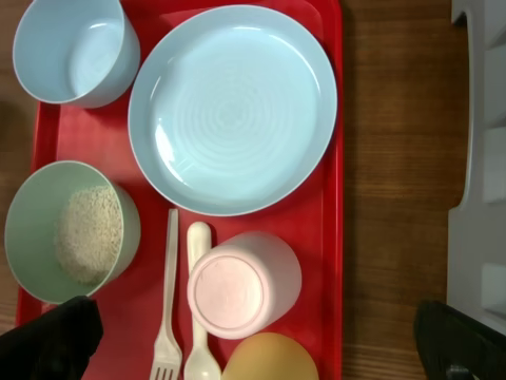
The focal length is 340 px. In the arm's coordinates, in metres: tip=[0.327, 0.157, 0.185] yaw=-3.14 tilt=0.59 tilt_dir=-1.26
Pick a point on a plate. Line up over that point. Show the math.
Plate: at (233, 103)
Going straight down, the gripper lands at: (304, 262)
Gap right in the image ≈ -0.062 m
Gap up in the image ≈ 0.140 m
Image right, in the arm's axes = (cos(yaw), sin(yaw)) = (cos(-3.14), sin(-3.14)) = (-1.000, -0.002)
Image up, in the arm's axes = (-sin(yaw), cos(yaw)) = (0.002, -1.000)
Move = gap right * image right + gap up * image up = -0.062 * (-1.000, -0.002) + 0.140 * (0.002, -1.000) = (0.062, -0.140) m
New position = tip + move = (0.327, 0.157) + (0.062, -0.140) = (0.389, 0.017) m
Distance to move = sqrt(0.062^2 + (-0.140)^2) = 0.153 m
Lined up before moving (within 0.02 m)? 0.153 >= 0.02, so no
